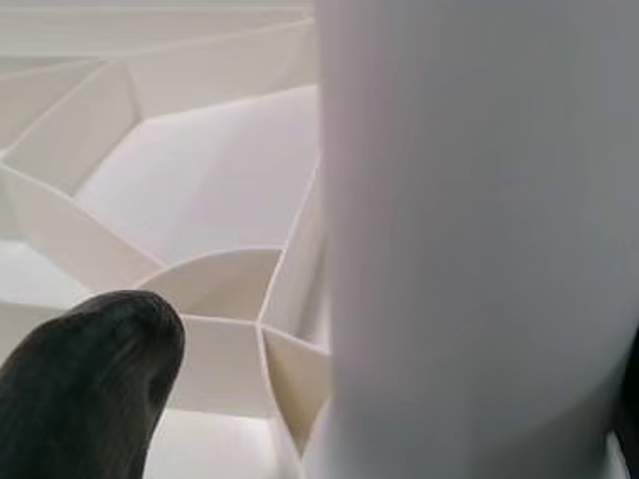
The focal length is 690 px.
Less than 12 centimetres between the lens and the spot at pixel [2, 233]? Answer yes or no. No.
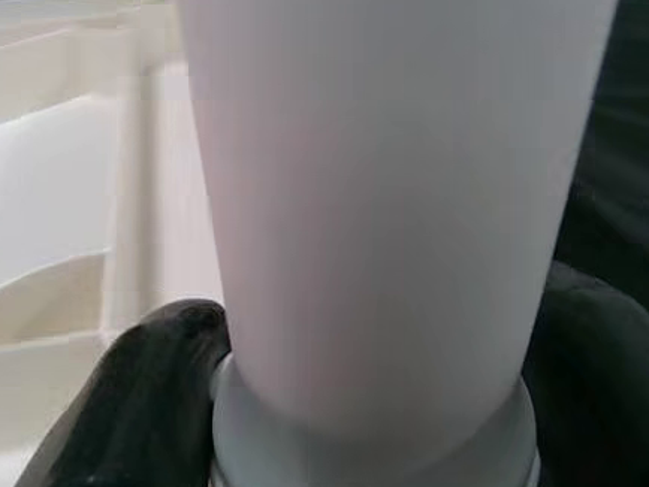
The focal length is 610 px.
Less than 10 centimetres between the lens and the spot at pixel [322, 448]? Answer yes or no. Yes.
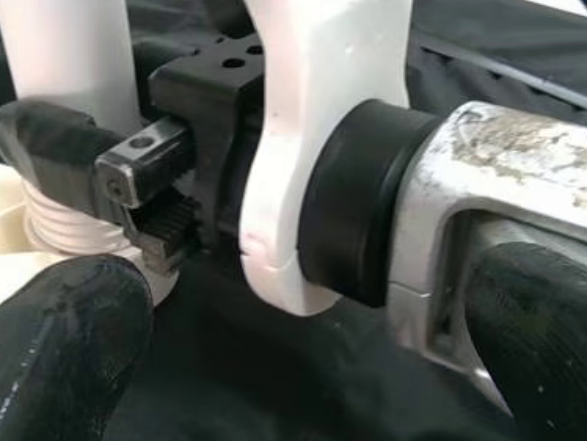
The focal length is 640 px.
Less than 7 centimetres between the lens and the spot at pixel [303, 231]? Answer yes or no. No.
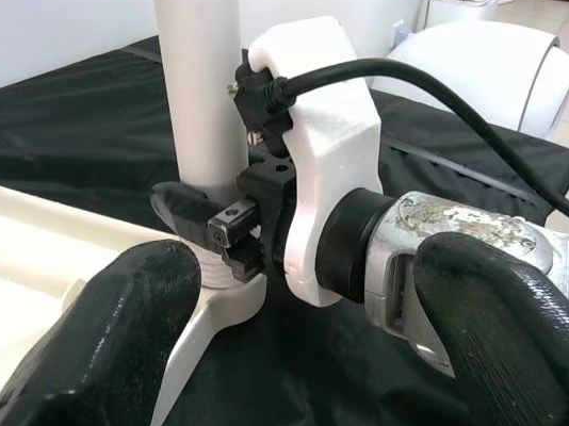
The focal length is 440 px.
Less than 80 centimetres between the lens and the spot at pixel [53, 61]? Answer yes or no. Yes.
